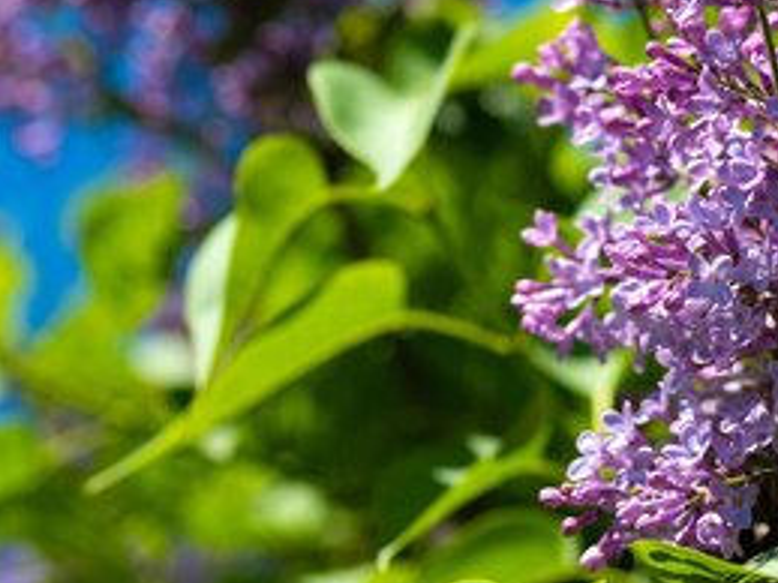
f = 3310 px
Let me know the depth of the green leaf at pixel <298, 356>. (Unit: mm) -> 761
